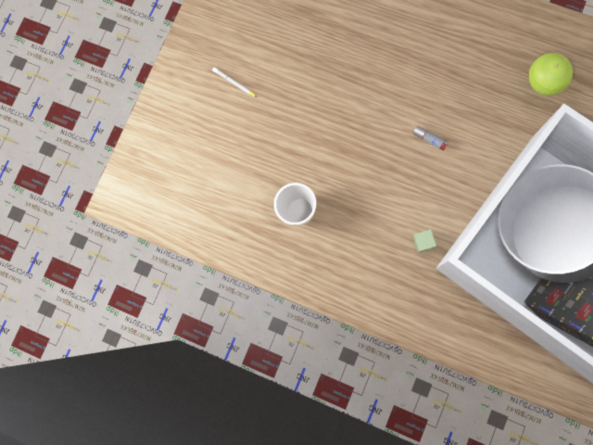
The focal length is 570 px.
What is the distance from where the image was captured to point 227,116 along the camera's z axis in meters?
1.095

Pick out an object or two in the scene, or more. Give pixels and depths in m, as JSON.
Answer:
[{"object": "cube", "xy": [424, 241], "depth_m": 0.980}, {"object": "pot", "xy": [572, 234], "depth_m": 0.900}, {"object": "cup", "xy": [295, 204], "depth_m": 1.048}]

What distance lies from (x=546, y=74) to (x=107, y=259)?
1.611m

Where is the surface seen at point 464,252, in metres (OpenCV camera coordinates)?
(0.299, 0.053, 0.996)

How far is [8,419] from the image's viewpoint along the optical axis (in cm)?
86.7

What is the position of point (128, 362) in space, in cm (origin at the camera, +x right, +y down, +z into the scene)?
(-41.5, 34.7, 144.0)

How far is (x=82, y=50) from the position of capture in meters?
2.208

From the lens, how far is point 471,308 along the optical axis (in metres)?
0.983

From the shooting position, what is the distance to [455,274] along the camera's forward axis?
911 millimetres

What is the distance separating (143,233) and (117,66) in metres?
1.310

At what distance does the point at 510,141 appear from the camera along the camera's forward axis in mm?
1017

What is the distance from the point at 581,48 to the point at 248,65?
624 mm

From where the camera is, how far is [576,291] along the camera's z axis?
2.874 feet

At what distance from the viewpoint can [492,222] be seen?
997mm

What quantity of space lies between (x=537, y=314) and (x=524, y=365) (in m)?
0.092
